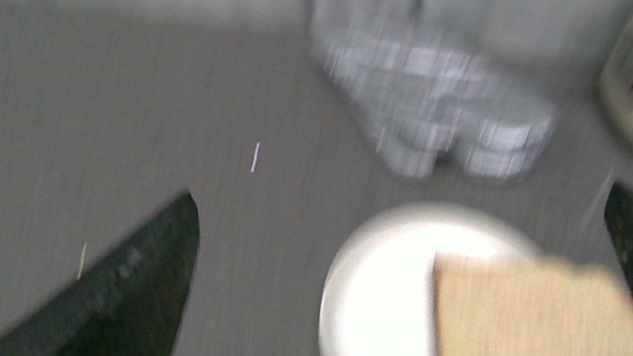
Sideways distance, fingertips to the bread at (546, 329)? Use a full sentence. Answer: The TCP must translate sideways to align with the bread at (546, 329), by 12.8 cm to the right.
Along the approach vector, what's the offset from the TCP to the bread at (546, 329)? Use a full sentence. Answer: In the pointing direction, the distance still to close between the jaws and the bread at (546, 329) is 13.7 cm.
